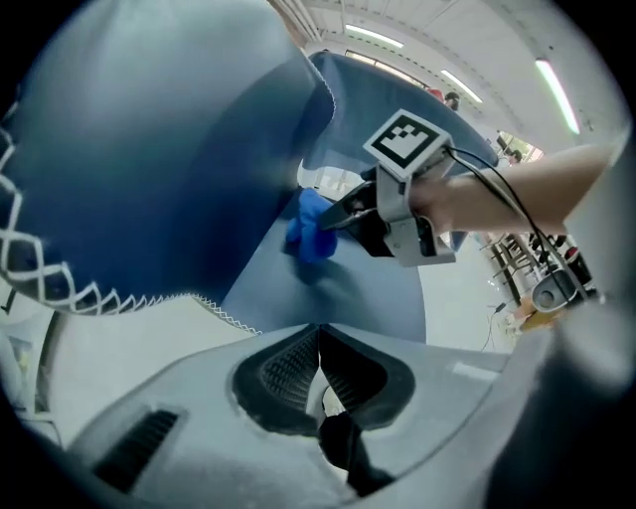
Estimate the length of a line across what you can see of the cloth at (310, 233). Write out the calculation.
True size: about 12.4 cm
Endpoints: (302, 191), (316, 262)
Size in pixels = sqrt((316 - 302)^2 + (262 - 191)^2) = 72 px
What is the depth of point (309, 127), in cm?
27.6
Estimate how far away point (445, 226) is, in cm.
12.9
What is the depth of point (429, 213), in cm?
13.3
